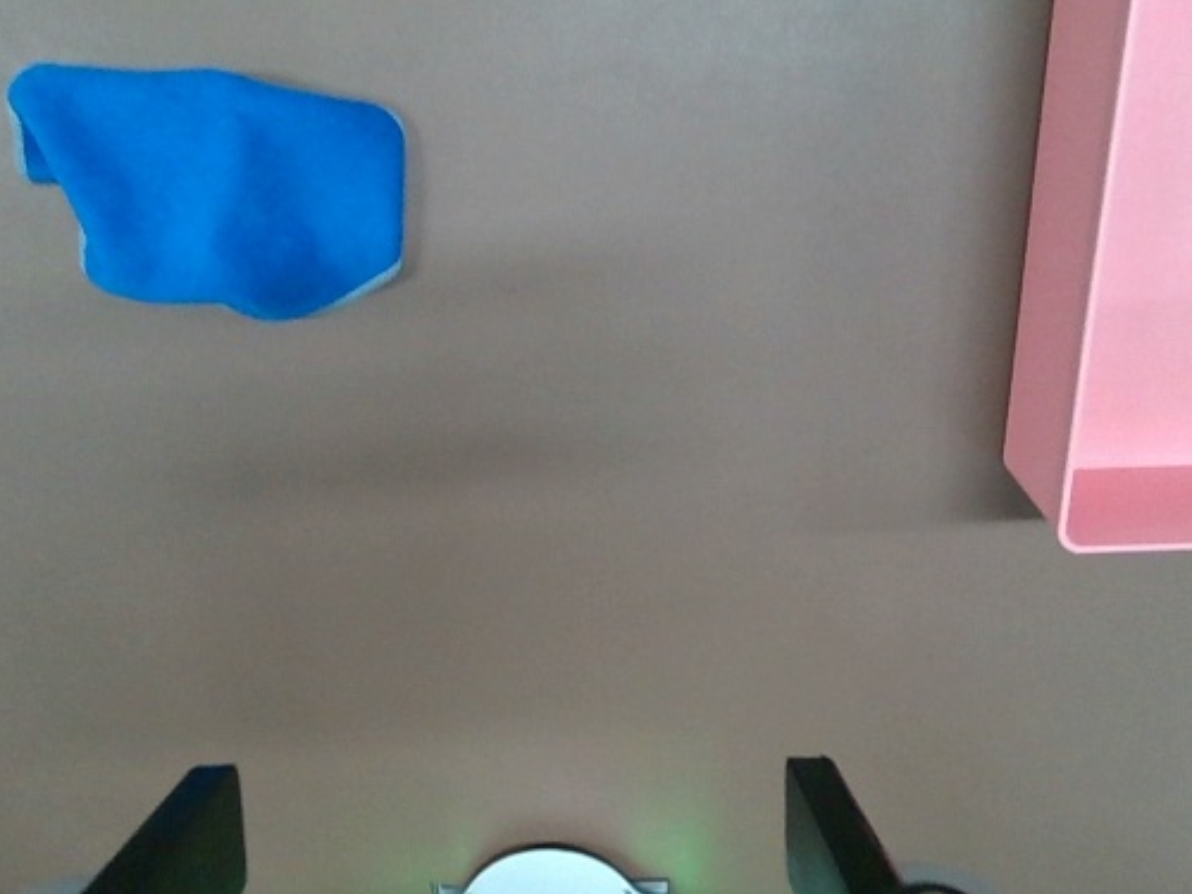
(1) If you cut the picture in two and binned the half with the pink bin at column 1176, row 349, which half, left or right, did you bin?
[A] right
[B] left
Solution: A
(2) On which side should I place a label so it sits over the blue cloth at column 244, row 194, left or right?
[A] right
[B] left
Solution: B
